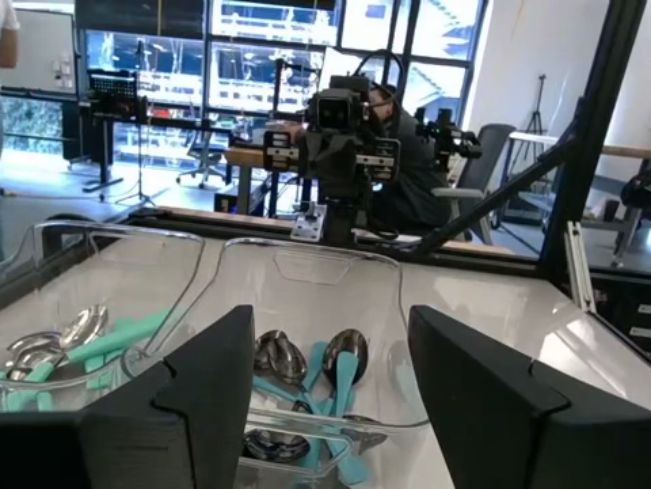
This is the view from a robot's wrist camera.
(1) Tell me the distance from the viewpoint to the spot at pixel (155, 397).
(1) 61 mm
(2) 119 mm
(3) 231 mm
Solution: (1) 61 mm
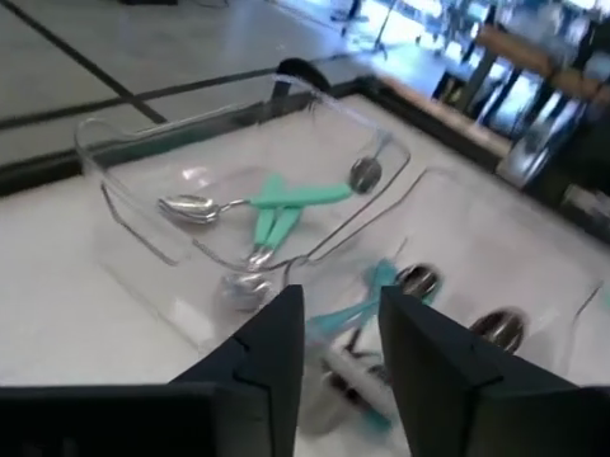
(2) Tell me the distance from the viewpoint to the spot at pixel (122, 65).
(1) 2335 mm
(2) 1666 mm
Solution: (1) 2335 mm
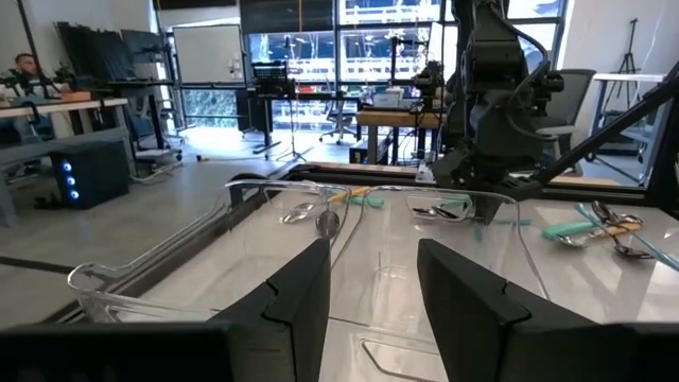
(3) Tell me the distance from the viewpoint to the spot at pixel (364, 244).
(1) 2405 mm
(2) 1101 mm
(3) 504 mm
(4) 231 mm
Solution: (3) 504 mm
